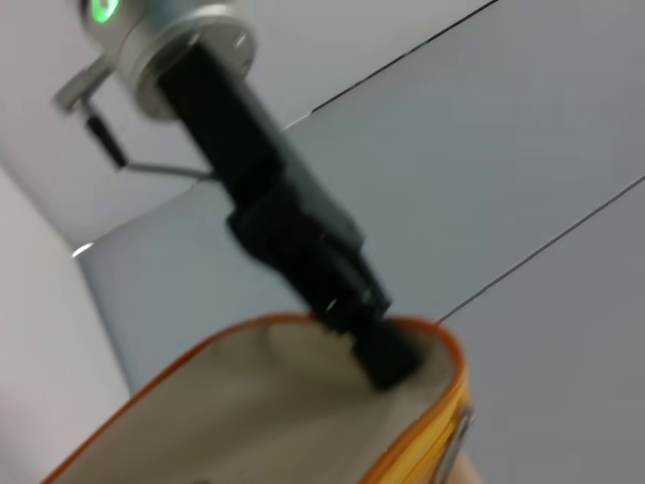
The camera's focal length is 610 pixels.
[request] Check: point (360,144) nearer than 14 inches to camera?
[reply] No.
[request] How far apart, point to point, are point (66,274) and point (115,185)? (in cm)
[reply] 14.1
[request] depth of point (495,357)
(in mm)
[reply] 542
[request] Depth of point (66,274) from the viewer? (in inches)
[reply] 29.4
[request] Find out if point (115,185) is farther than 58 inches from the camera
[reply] No.
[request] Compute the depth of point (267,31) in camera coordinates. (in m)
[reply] 0.787
